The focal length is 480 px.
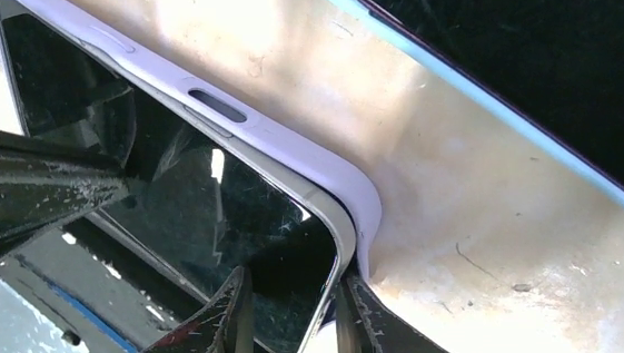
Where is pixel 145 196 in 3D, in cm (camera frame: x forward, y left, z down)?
(16.2, 5.6, 0.7)

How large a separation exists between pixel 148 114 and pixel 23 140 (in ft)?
0.117

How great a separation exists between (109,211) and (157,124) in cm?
5.8

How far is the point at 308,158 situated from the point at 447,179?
0.115ft

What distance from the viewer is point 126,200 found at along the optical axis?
0.559 feet

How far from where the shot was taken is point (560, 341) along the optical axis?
0.121m

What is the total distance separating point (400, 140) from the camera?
0.389ft

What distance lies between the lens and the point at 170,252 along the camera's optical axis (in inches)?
6.63

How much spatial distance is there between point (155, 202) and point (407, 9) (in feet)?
0.349

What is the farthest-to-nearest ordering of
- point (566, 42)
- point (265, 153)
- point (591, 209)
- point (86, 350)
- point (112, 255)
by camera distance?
point (86, 350), point (112, 255), point (265, 153), point (591, 209), point (566, 42)

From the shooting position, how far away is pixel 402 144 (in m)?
0.119

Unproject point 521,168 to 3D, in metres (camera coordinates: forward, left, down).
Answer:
(0.105, -0.046, -0.002)

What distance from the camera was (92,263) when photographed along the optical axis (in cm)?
25.5

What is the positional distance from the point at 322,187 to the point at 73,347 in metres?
0.295

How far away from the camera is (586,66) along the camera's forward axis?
0.079 m

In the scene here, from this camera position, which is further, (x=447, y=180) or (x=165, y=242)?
(x=165, y=242)

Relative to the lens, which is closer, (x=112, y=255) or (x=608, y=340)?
(x=608, y=340)

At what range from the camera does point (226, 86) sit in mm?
141

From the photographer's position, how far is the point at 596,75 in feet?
0.259

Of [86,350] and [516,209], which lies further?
[86,350]

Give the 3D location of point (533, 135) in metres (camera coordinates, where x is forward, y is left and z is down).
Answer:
(0.089, -0.041, -0.007)

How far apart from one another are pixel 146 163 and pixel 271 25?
0.062m

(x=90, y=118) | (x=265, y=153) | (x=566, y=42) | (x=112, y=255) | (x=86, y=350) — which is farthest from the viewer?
(x=86, y=350)
